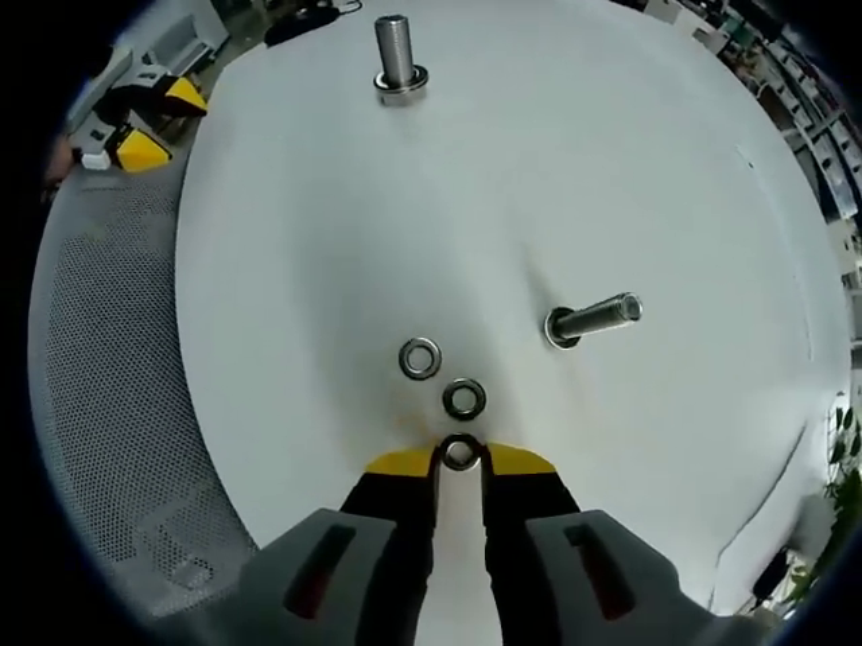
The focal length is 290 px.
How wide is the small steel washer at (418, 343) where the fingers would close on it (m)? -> 0.019
